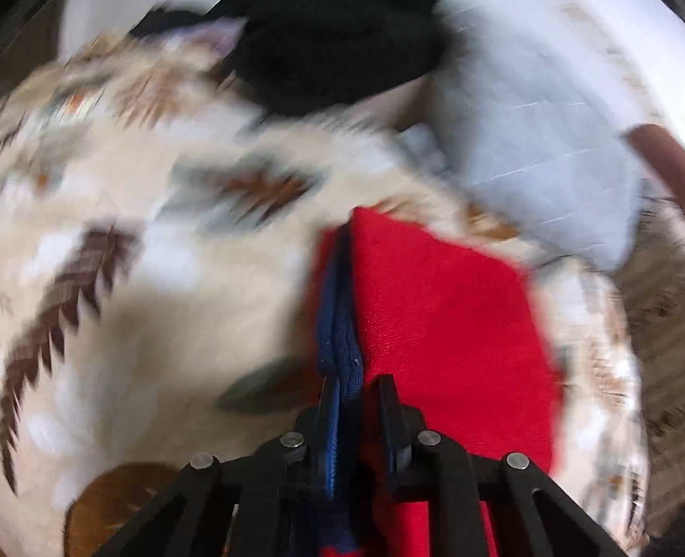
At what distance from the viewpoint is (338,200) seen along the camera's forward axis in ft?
0.92

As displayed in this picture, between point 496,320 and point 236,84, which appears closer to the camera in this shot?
point 496,320

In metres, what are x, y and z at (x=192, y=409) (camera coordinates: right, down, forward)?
(-0.084, 0.070, 0.135)

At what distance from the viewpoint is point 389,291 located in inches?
6.32

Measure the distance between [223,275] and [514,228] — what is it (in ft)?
1.31

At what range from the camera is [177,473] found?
0.360 feet

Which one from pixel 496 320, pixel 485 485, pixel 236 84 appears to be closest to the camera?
pixel 485 485

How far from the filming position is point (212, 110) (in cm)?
30.0

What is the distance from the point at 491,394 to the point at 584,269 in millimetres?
489

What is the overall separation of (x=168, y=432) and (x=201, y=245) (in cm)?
12.8

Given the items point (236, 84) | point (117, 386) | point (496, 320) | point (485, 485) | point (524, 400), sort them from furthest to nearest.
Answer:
point (236, 84) > point (496, 320) > point (524, 400) > point (117, 386) > point (485, 485)

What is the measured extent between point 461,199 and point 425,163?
6.7 cm

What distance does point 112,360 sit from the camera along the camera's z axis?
5.01 inches

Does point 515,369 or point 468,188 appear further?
point 468,188

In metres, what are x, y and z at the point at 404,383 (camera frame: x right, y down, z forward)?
(0.031, 0.053, 0.138)

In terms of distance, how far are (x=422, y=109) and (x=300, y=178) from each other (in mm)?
278

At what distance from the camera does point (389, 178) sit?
336 millimetres

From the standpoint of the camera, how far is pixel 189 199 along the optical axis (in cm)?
21.3

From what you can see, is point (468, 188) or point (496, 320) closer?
point (496, 320)

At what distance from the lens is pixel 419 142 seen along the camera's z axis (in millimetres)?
359

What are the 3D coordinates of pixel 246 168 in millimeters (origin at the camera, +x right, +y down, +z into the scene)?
(-92, -107, 256)

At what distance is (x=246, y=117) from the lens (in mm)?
322

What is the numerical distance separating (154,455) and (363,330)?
134mm
